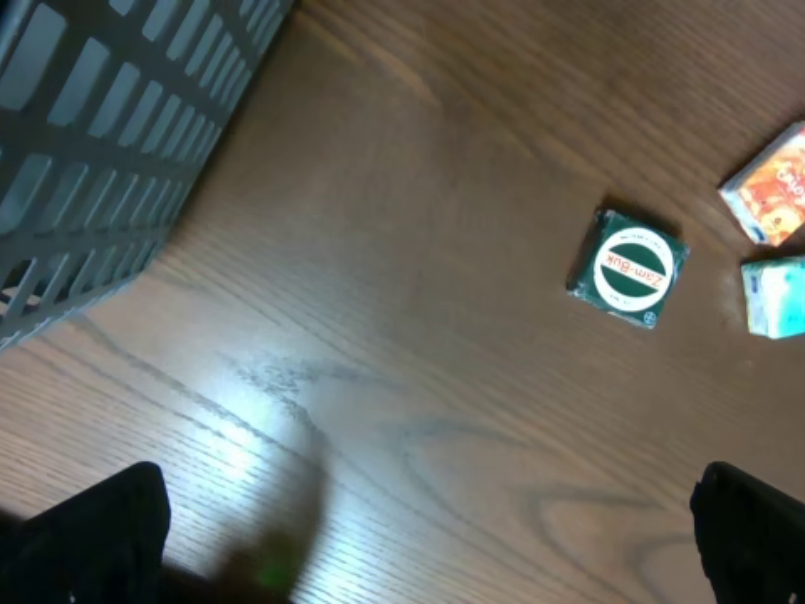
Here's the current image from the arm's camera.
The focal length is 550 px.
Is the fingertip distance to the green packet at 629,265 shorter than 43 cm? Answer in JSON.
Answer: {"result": true}
